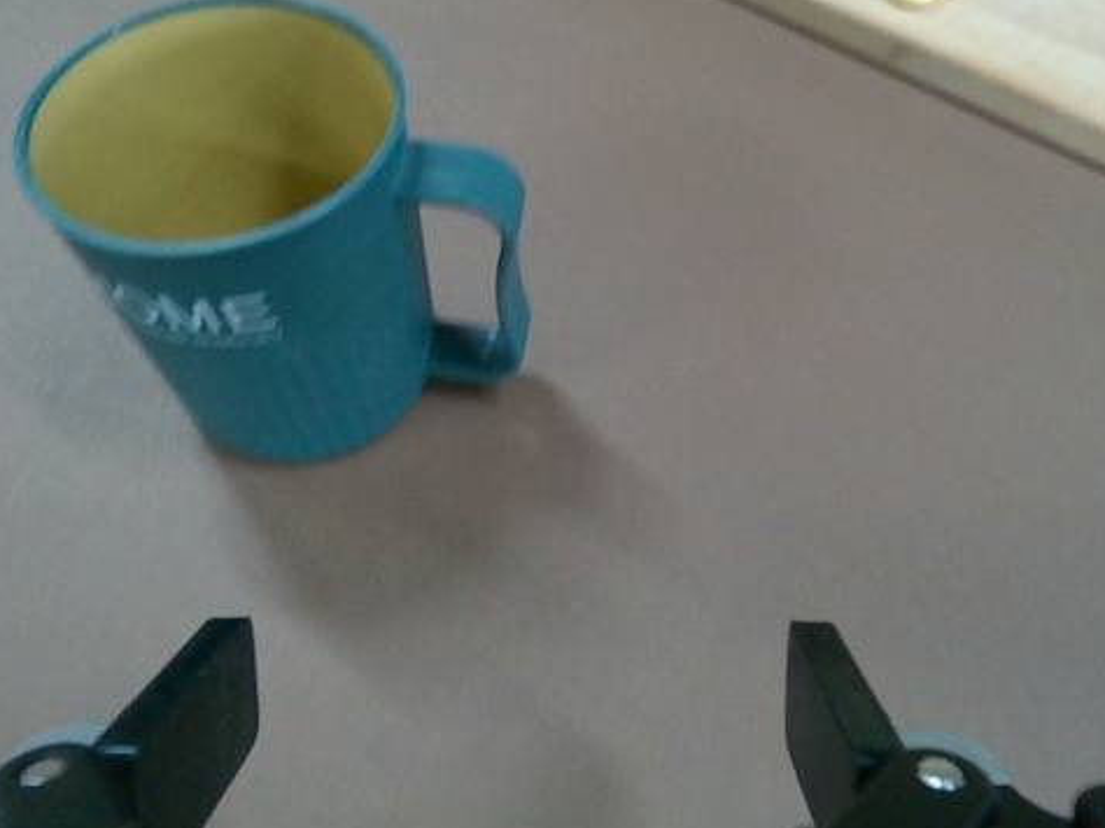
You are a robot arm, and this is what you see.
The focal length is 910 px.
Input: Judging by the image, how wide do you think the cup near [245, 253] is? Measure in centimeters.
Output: 7.7 cm
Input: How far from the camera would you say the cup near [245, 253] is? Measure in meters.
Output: 0.177 m
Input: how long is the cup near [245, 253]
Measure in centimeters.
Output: 11.7 cm
